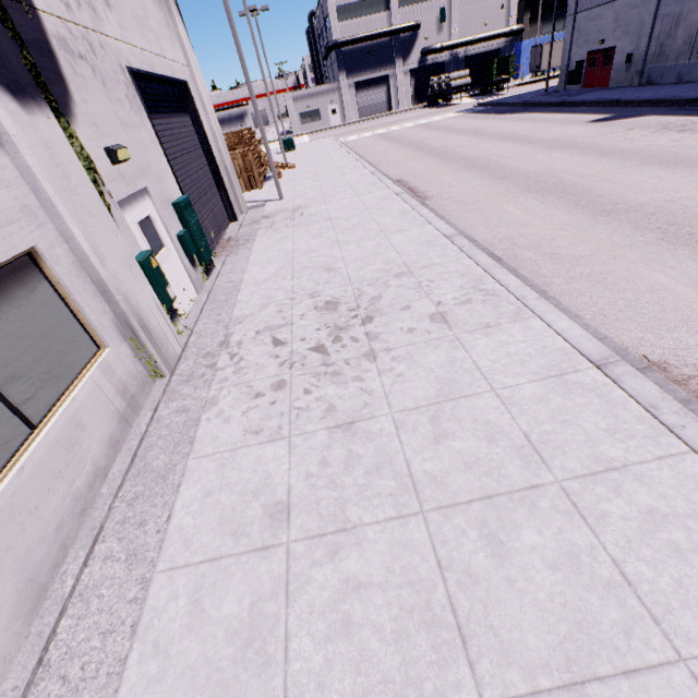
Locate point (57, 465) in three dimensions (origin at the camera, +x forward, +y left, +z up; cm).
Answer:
(367, 307, -122)

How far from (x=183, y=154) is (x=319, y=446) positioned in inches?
418

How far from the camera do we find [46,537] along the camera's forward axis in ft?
11.1

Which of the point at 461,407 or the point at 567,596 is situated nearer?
the point at 567,596

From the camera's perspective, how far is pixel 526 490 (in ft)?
10.3

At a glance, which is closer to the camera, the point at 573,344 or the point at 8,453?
the point at 8,453

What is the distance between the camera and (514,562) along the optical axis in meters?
2.71

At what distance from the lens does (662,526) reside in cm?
272

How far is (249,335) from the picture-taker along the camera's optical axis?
20.7ft

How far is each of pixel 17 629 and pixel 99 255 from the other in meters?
4.14

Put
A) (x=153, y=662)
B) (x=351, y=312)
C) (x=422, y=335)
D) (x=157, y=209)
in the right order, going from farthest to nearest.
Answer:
1. (x=157, y=209)
2. (x=351, y=312)
3. (x=422, y=335)
4. (x=153, y=662)

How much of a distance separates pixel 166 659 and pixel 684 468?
14.8ft

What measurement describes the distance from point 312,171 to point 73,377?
1904 cm

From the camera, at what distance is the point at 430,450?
3.66 meters

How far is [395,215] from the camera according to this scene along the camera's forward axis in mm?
10461

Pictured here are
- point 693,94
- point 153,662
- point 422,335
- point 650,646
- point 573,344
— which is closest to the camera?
point 650,646

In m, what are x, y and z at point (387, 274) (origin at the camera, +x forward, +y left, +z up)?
(7.29, -0.81, 1.56)

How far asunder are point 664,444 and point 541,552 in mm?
1675

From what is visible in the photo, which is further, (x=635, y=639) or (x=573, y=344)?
(x=573, y=344)

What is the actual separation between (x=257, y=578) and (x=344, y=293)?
5.05 m

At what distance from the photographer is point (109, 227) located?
516cm

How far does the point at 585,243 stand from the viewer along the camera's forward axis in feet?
24.0

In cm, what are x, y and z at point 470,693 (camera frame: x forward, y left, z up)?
(219, -76, -216)
